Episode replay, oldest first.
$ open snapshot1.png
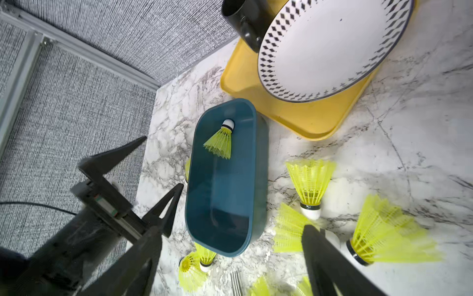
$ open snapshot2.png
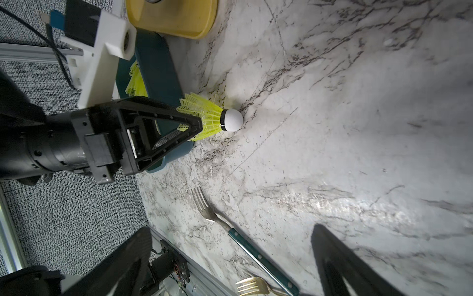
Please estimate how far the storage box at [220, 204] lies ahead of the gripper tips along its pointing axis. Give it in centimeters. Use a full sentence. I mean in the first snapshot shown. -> Moving straight along its axis, the tool tip reaches the level of the storage box at [220, 204] after 20.6 centimeters.
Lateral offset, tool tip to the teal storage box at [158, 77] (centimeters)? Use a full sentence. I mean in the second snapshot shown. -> The sideways correction needed to align the end effector with the teal storage box at [158, 77] is 12.0 centimeters to the left.
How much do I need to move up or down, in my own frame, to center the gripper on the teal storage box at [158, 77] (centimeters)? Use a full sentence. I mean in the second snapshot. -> In tool coordinates, the vertical delta from the gripper's pointing axis to the teal storage box at [158, 77] is 5.8 centimeters up.
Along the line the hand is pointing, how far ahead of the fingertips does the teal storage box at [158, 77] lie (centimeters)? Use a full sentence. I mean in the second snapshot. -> The fingertips would come level with the teal storage box at [158, 77] after a forward move of 22.4 centimeters.
